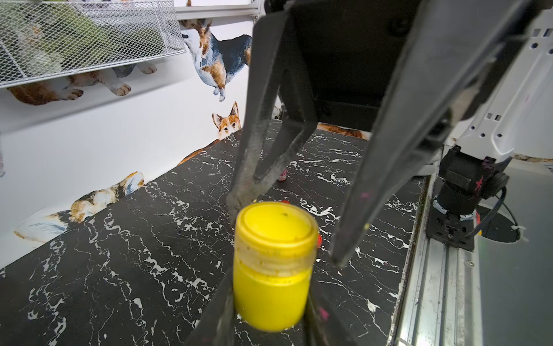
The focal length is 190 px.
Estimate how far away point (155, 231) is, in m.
0.470
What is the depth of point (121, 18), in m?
0.434
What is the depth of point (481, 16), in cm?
4.5
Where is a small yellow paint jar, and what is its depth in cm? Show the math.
Position in the image: (277, 229)
Edge pixels: (233, 263), (311, 270)
Size in the image = √((311 − 233)² + (270 − 263)²) = 78 px
Physical size ≈ 2.9 cm
Distance from the camera = focal length × physical size / size in the image = 190 × 2.9 / 78 = 7.1 cm
